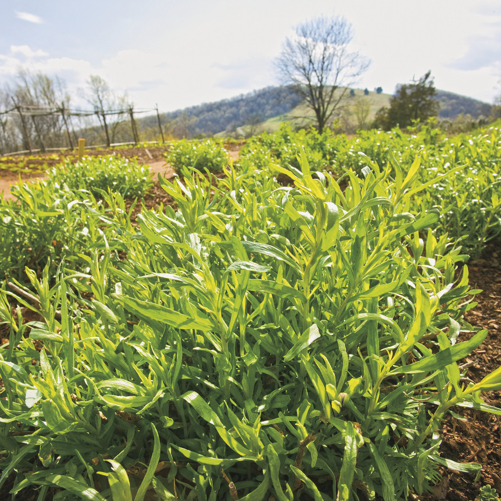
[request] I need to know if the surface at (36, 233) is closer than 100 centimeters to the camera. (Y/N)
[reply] N
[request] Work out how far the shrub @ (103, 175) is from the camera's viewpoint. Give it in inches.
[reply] The shrub @ (103, 175) sits about 139.7 inches away.
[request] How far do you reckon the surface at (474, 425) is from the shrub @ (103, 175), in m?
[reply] 3.321 meters
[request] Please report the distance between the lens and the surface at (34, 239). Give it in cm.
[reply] I'd say 240.4 centimeters.
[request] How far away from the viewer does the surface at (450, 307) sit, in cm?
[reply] Estimated at 163.2 centimeters.
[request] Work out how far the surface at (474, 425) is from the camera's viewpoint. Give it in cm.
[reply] Close to 163.6 centimeters.
